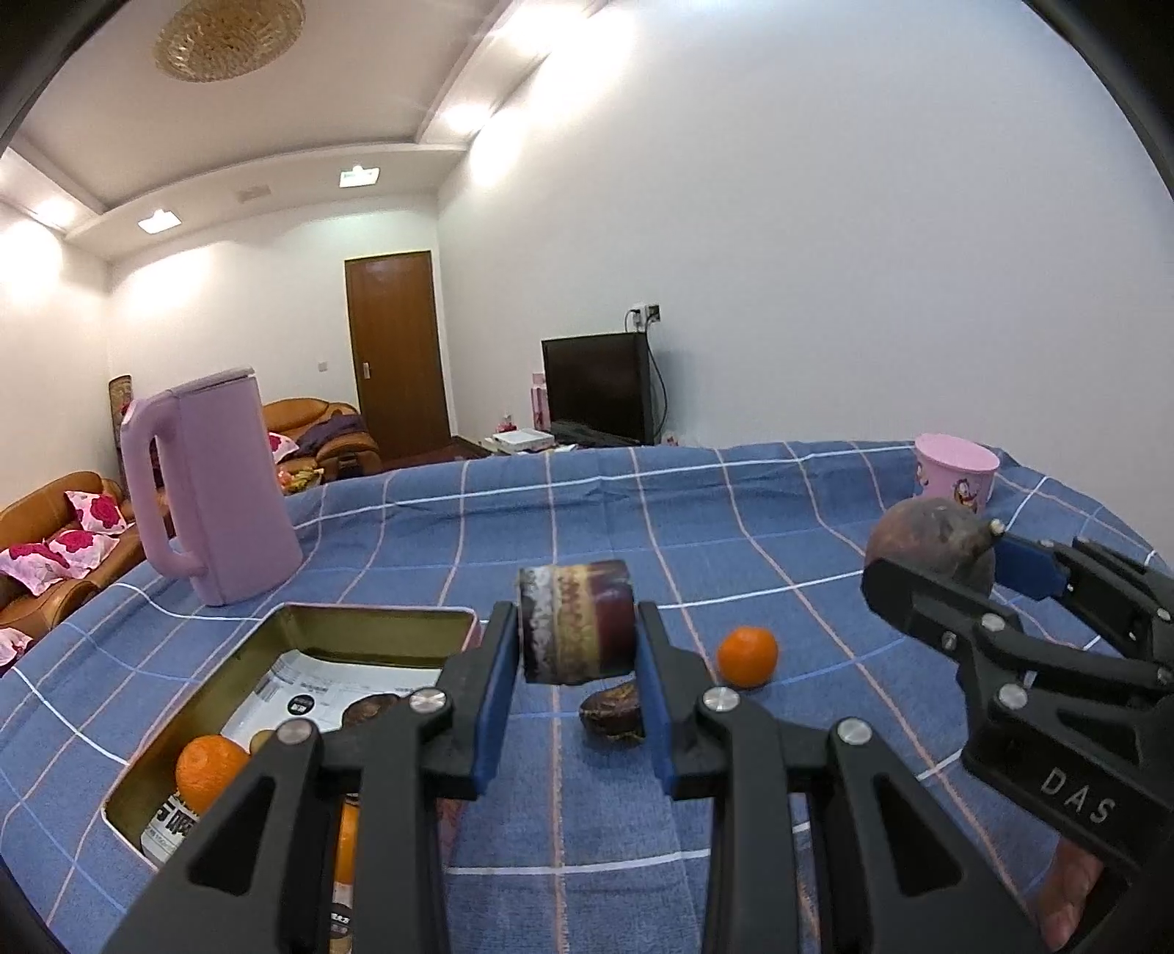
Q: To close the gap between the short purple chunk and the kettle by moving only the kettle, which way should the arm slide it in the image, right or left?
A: Right.
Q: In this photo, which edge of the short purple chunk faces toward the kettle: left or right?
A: Left.
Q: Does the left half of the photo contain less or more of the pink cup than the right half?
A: Less.
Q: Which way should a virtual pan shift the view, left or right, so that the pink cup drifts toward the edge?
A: Left.
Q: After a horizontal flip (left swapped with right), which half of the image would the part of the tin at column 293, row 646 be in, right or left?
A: Right.
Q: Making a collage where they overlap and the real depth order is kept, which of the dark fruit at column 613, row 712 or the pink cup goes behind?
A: The pink cup.
